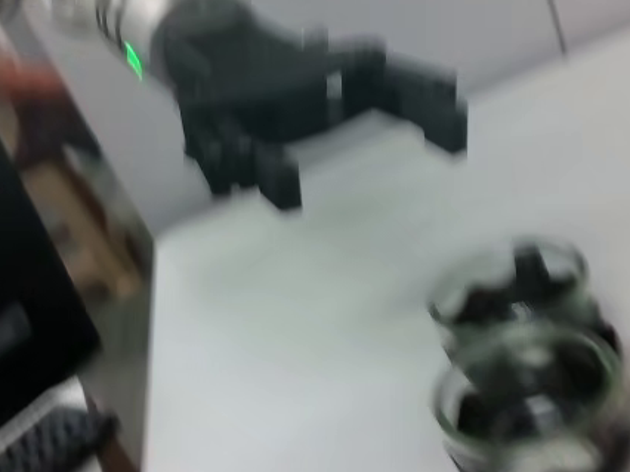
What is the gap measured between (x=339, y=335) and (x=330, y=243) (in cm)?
11.7

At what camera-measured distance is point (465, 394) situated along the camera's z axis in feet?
1.321

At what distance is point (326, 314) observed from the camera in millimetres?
561

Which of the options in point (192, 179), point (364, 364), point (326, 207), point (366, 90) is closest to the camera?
point (366, 90)

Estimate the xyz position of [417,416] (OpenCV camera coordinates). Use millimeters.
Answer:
(51, 90, 447)

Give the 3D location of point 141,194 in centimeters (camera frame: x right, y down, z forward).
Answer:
(-15.5, -3.7, 79.7)

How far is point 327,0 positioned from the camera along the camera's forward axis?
2.456 ft

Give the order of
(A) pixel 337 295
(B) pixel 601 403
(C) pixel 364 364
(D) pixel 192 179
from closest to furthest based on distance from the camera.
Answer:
(B) pixel 601 403, (C) pixel 364 364, (A) pixel 337 295, (D) pixel 192 179

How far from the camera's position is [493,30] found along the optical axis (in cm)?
78.1

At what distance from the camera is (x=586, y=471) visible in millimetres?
347

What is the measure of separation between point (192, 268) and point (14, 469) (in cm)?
31.2

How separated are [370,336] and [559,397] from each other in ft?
0.460

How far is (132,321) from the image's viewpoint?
2068mm

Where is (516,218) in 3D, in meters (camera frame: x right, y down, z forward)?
(0.127, -0.011, 0.572)

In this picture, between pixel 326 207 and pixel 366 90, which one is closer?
pixel 366 90

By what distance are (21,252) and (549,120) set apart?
451 millimetres

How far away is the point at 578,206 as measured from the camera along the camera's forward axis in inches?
21.92

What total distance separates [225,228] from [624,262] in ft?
1.115

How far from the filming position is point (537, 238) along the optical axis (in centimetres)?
54.2

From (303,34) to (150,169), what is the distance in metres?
0.177

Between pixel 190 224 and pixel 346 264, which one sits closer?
pixel 346 264

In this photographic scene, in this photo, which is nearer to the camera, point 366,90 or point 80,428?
point 366,90

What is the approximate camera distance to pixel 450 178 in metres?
0.654
